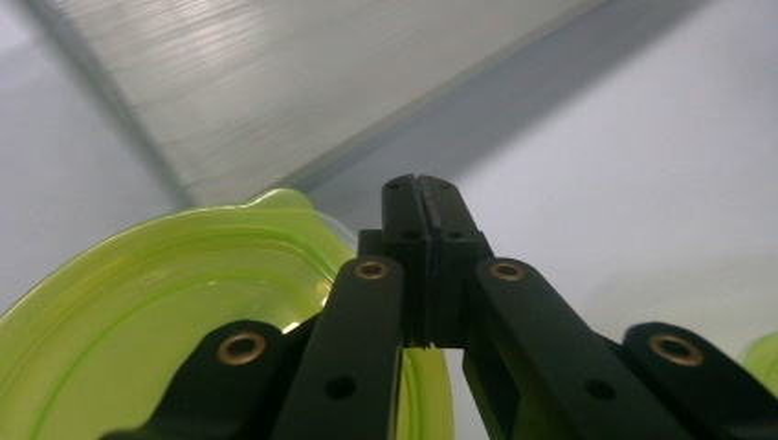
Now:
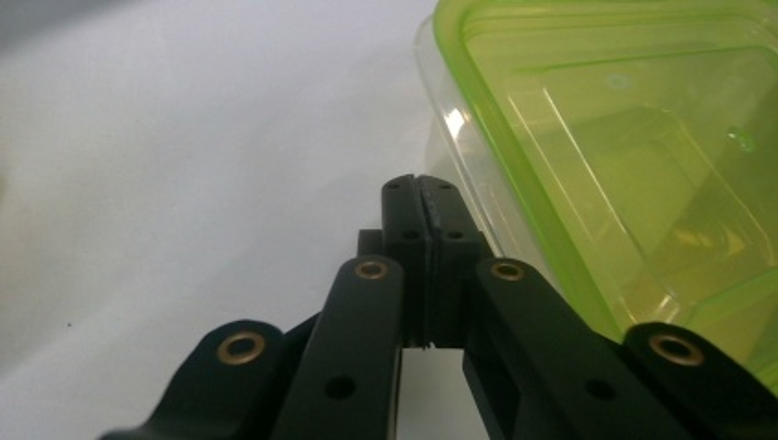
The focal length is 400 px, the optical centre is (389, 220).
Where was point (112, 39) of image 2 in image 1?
hidden
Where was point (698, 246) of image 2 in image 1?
out of view
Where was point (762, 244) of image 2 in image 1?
out of view
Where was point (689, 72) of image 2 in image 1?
out of view
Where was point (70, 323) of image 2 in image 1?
out of view
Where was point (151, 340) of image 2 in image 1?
out of view
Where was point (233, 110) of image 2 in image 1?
hidden
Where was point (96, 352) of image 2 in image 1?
out of view
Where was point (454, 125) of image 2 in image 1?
hidden
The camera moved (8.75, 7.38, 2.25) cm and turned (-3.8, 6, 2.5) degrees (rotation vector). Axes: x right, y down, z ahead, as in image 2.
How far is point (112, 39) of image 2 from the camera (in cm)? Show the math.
Same point in image 1: hidden, so can't triangulate
Estimated depth ≈ 14.5 cm
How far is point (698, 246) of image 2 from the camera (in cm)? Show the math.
Same point in image 1: out of view, so can't triangulate
Estimated depth ≈ 15.1 cm
